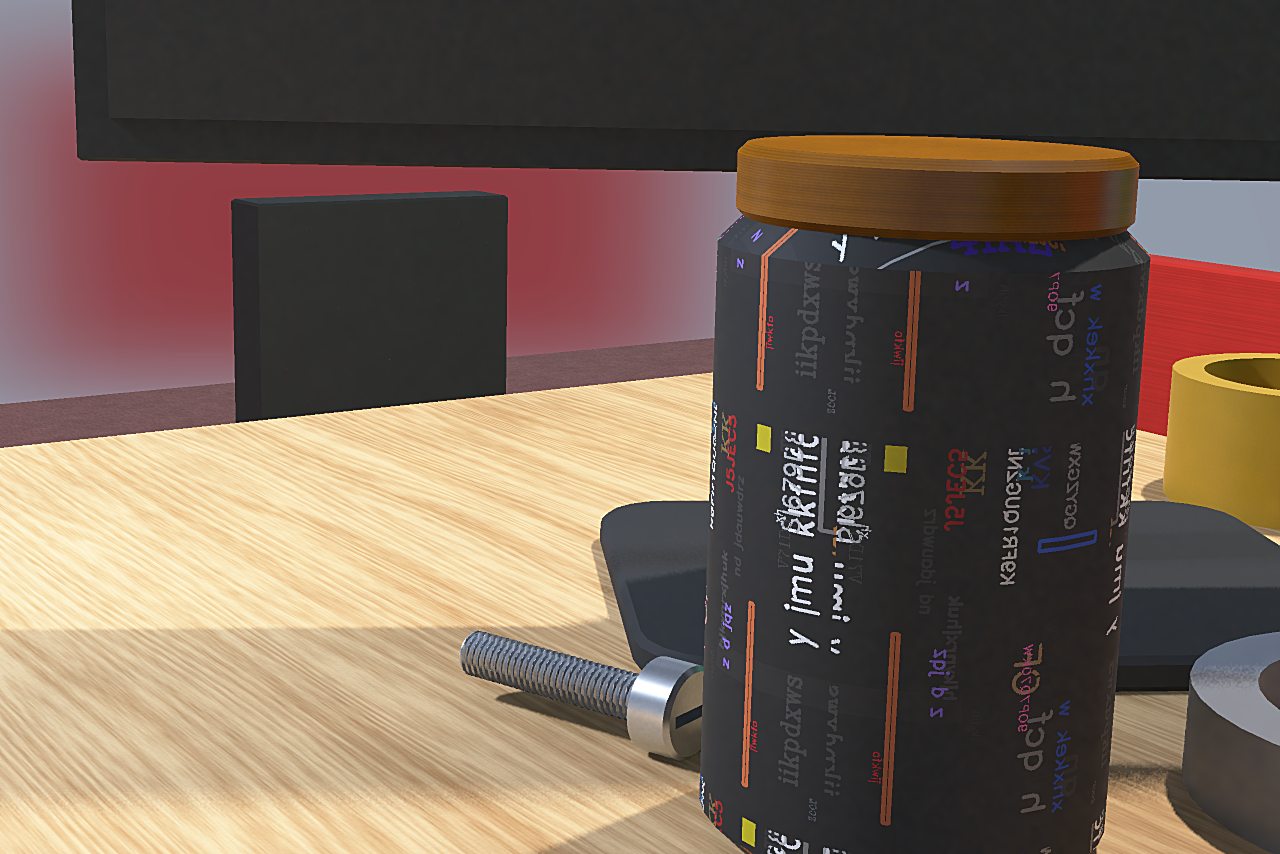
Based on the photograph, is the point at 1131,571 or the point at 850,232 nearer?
the point at 850,232

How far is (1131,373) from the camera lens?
36.6 centimetres

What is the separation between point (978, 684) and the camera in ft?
1.175

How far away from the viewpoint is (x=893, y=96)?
0.539 meters

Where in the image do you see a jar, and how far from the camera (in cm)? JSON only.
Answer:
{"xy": [920, 494], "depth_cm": 35.0}

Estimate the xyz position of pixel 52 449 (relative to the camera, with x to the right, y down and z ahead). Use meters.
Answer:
(-0.233, 0.009, 0.745)

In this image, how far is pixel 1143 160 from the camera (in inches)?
21.65

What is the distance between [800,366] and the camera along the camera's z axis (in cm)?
35.6

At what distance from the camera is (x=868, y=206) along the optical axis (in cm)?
34.6

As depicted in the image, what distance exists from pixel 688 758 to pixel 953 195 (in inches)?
6.49

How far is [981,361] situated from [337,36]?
0.813 ft

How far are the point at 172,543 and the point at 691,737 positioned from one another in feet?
0.795

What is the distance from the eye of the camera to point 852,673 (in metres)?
0.361

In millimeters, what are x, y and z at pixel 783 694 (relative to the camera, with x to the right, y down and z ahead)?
(28, 53, 370)

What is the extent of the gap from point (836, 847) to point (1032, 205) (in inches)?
5.10

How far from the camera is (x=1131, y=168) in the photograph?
14.19 inches

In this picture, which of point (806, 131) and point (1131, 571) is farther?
point (1131, 571)

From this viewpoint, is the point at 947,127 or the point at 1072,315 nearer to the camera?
the point at 1072,315
